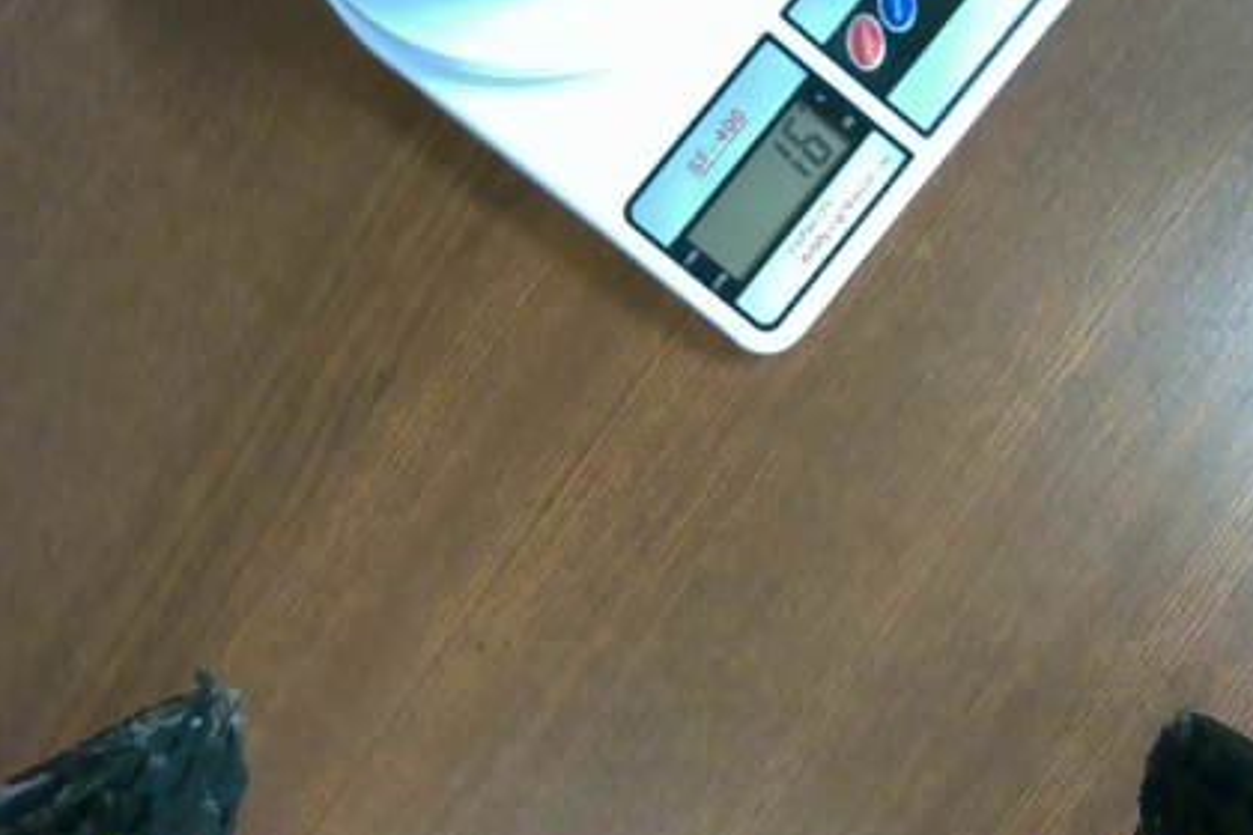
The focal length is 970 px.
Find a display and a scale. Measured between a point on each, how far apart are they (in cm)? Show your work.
Display: at (804, 147), depth ≈ 27.9 cm
Scale: at (729, 76), depth ≈ 27.7 cm
Offset across the image ≈ 2.9 cm
Depth offset = 27.9 - 27.7 = 0.2 cm
Total distance = √(offset across the image² + depth offset²) = √(2.9² + 0.2²) = 2.9 cm
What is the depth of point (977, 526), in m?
0.291
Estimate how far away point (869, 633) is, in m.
0.291
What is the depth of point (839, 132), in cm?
28.0
